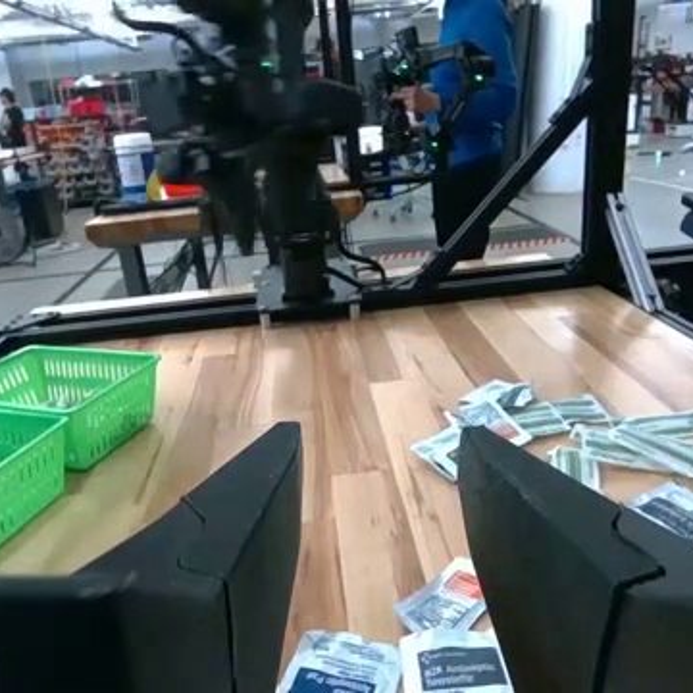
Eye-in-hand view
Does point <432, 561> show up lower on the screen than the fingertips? yes
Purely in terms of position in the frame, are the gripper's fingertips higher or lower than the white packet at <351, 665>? higher
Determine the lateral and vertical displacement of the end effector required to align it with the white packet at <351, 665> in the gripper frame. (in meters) 0.003 m to the left and 0.181 m down
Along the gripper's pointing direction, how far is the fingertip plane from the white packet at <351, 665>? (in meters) about 0.127 m
